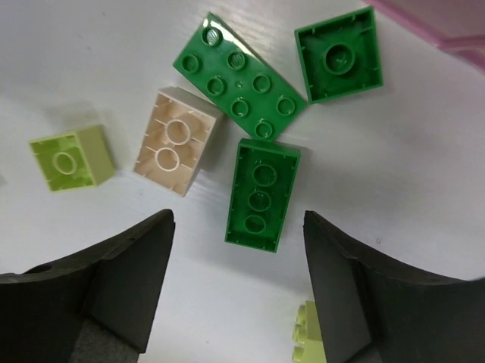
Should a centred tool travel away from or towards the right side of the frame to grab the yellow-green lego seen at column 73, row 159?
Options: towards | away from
away from
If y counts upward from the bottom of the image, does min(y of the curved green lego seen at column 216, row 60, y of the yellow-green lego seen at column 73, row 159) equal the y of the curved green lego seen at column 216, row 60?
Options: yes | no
no
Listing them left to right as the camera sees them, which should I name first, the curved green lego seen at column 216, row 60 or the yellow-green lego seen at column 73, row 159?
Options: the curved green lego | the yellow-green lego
the yellow-green lego
